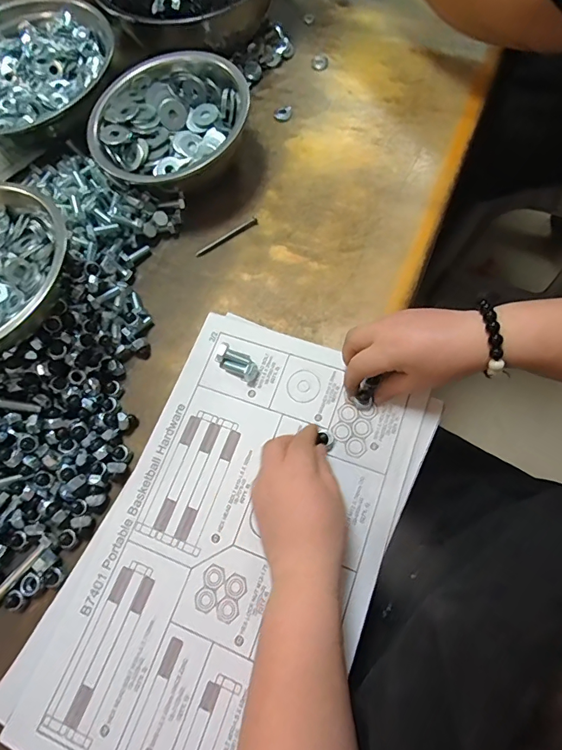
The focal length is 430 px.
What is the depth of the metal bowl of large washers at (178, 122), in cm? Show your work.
Opposite edges: (88, 122), (246, 122)
True span ≈ 17.5 cm
Span in pixels = 246 - 88 = 158 px
Distance from the camera = focal length * true span / span in pixels = 430 * 17.5 / 158 = 47.6 cm
